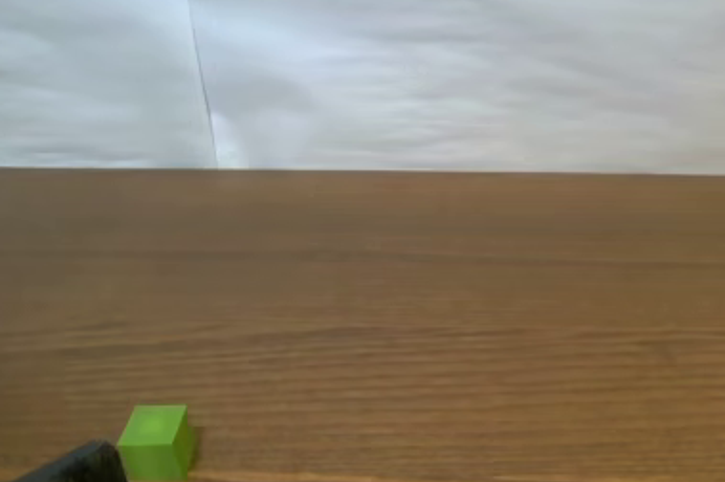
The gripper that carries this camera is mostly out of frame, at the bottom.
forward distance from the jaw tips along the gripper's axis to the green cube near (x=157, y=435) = 13.1 centimetres.
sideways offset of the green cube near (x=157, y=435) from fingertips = Left: 14.0 centimetres.
